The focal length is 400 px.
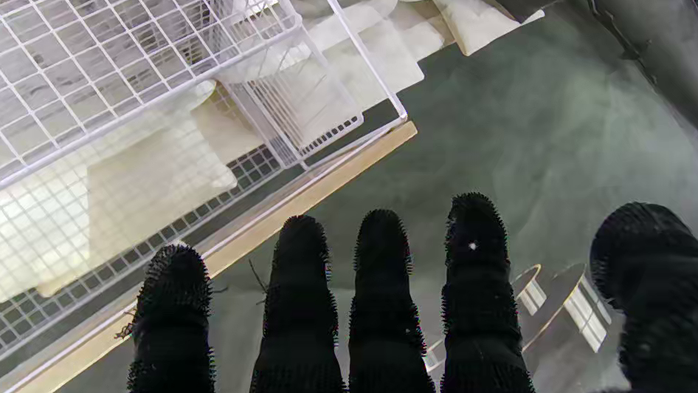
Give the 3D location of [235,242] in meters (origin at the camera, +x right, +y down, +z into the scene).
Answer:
(-0.054, 0.022, 0.199)

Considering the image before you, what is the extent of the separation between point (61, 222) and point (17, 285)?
104 mm

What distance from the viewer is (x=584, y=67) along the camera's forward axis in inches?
38.32

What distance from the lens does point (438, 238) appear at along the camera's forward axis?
2.509 feet

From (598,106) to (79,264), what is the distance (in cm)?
112.9

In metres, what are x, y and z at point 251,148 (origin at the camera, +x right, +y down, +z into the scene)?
(-0.170, -0.084, 0.723)

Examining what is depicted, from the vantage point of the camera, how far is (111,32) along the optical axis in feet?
1.041

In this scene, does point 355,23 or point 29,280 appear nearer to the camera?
point 29,280

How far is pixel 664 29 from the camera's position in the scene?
1089 millimetres

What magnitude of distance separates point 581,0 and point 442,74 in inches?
22.61

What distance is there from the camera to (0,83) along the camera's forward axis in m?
0.300

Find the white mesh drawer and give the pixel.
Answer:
(98,84)

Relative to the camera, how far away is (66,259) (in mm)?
647

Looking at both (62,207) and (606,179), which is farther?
(606,179)

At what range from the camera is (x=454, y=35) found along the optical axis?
0.866 metres

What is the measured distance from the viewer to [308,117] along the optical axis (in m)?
0.753

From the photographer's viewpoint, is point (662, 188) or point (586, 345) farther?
point (662, 188)

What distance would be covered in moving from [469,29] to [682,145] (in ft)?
2.300
